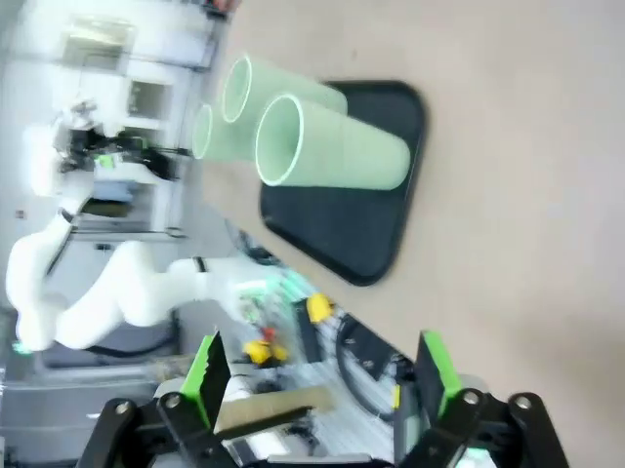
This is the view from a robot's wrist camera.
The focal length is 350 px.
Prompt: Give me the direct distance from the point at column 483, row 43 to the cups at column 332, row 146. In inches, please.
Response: 8.1 inches.

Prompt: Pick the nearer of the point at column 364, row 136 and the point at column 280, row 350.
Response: The point at column 364, row 136.

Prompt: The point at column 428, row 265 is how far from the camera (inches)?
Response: 14.8 inches.

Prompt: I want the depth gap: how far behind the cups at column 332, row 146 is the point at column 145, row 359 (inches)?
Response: 167.2 inches.

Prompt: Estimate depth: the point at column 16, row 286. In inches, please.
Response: 23.7 inches.

